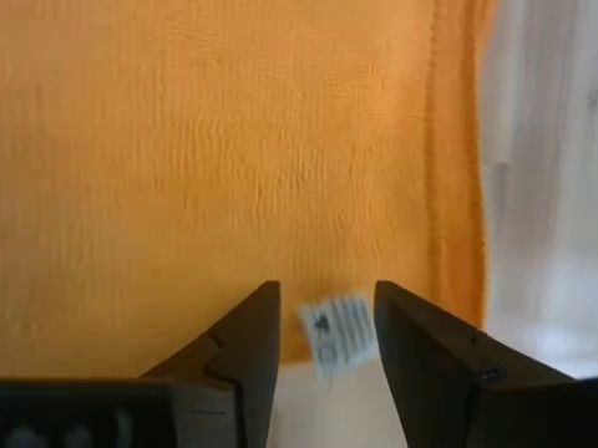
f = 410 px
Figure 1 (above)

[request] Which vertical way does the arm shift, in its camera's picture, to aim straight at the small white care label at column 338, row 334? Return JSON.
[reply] {"estimate": "down"}
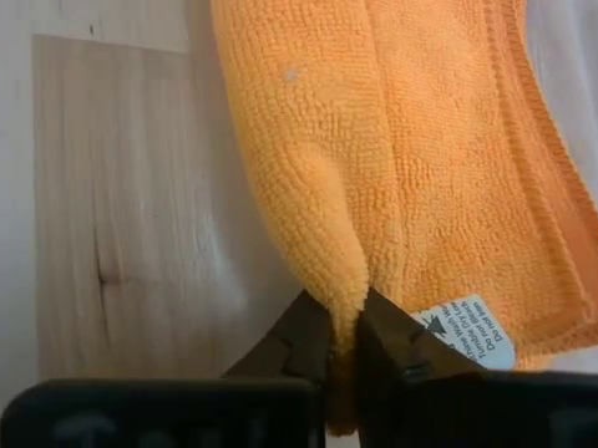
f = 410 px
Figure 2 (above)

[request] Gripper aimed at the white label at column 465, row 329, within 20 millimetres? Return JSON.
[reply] {"estimate": false}
